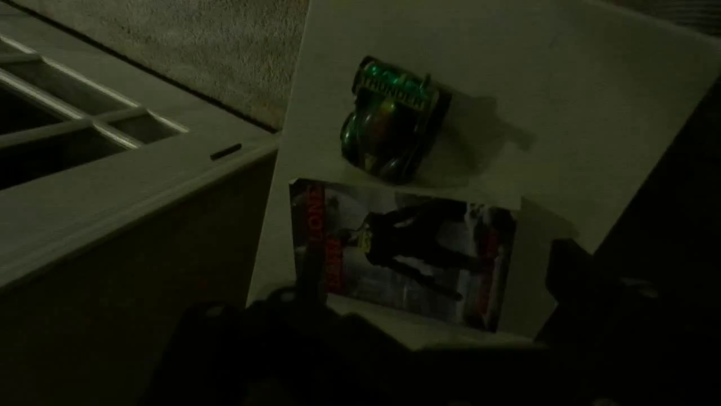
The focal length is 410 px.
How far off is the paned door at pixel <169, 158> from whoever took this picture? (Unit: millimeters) Roughly 891 mm.
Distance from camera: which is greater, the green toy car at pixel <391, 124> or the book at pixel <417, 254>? The book.
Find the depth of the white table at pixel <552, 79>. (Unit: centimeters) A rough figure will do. Roughly 27 cm.
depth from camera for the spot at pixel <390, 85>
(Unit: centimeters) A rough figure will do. Roughly 26 cm.
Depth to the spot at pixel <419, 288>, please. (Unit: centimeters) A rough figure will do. Roughly 33 cm.
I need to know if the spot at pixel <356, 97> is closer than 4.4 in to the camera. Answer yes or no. No.
